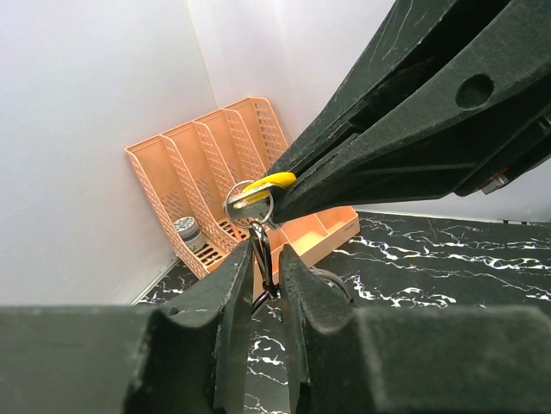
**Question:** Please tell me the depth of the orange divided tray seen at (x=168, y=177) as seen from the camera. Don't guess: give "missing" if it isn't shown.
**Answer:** 30.1 inches.

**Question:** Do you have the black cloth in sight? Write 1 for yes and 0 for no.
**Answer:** 0

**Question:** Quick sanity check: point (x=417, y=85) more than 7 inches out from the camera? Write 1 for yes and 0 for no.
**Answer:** 0

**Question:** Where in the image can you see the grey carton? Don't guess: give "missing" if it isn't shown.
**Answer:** missing

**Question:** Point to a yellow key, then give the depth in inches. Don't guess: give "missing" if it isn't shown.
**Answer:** (x=271, y=180), 5.0 inches

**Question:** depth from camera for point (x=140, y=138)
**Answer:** 28.8 inches.

